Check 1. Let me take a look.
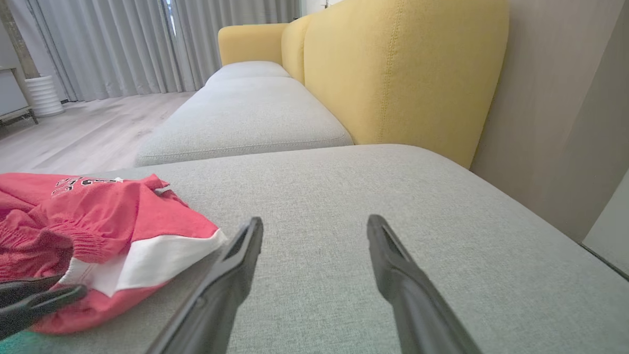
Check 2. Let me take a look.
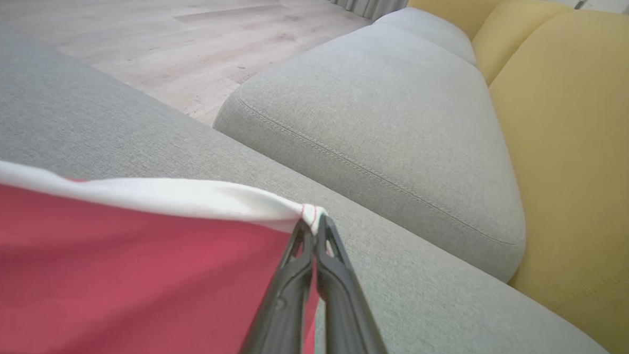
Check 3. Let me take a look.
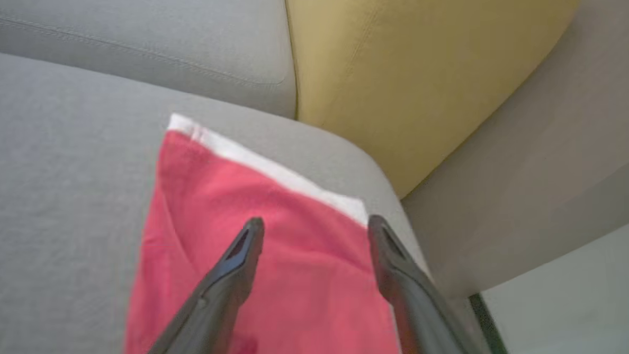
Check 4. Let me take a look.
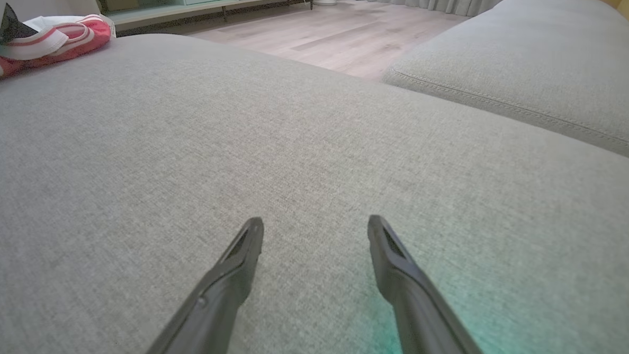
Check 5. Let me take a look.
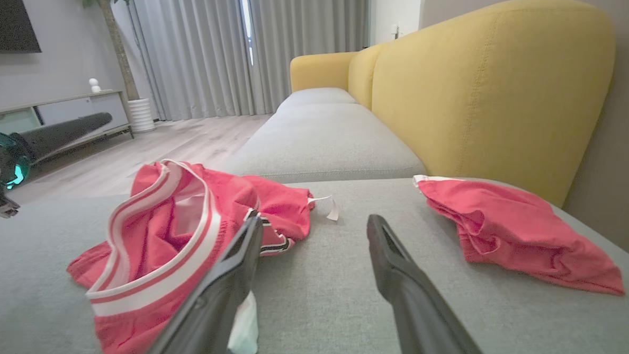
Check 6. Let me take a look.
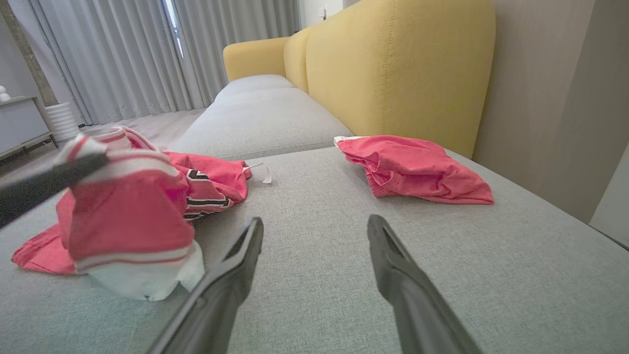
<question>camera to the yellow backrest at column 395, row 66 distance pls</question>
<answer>24.7 inches</answer>
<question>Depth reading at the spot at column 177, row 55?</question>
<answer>131.0 inches</answer>
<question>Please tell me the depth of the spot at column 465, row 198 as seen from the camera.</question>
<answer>12.3 inches</answer>
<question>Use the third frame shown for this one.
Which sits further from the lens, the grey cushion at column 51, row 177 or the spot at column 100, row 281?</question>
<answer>the grey cushion at column 51, row 177</answer>
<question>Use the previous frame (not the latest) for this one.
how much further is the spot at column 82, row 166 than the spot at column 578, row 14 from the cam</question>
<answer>58.9 inches</answer>
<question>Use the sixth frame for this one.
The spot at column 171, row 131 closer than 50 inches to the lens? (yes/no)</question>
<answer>no</answer>
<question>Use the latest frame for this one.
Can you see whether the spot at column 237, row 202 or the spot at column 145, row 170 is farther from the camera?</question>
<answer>the spot at column 237, row 202</answer>
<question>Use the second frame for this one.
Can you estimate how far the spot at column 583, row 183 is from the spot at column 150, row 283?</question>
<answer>22.8 inches</answer>
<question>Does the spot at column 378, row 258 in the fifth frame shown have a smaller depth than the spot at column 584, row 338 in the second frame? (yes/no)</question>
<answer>yes</answer>
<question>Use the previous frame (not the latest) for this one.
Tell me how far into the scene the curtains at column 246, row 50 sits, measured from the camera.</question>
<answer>138.6 inches</answer>
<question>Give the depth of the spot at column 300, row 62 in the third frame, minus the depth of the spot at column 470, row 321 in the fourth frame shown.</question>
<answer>18.0 inches</answer>
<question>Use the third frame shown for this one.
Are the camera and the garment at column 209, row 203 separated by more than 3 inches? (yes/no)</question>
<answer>yes</answer>
